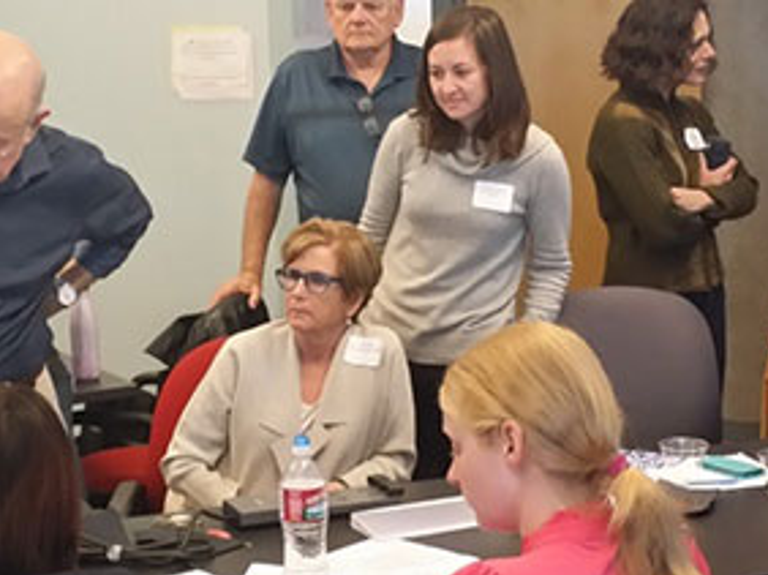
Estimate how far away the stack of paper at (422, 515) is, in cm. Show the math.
Edge pixels: (353, 529), (474, 511)
True size: about 20.6 cm
Apparent size = sqrt((474 - 353)^2 + (529 - 511)^2) = 122 px
Focal length: about 1630 px
Depth = focal length * true size / apparent size = 1630 * 20.6 / 122 = 275.2 cm
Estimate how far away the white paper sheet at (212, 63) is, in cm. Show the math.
Edge pixels: (169, 63), (254, 63)
True size: about 30.8 cm
Apparent size = 254 - 169 = 85 px
Depth = focal length * true size / apparent size = 1630 * 30.8 / 85 = 590.6 cm
